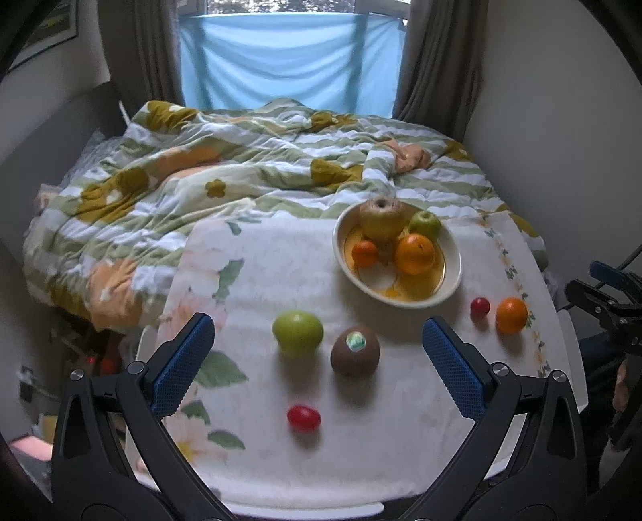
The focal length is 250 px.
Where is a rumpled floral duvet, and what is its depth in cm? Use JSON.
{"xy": [240, 172], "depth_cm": 71.4}
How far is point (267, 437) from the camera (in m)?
0.20
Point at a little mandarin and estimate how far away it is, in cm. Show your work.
Pixel: (364, 253)
Opposite edges: (350, 254), (378, 254)
Size in the image = 378 − 350 = 28 px
Actual size ≈ 3.7 cm
Distance = focal length × actual size ÷ size in the image = 250 × 3.7 ÷ 28 = 33.0 cm
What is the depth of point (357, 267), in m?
0.34
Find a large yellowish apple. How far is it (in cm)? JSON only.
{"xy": [381, 218], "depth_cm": 33.0}
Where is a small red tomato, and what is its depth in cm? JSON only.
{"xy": [303, 417], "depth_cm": 20.1}
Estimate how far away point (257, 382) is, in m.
0.24
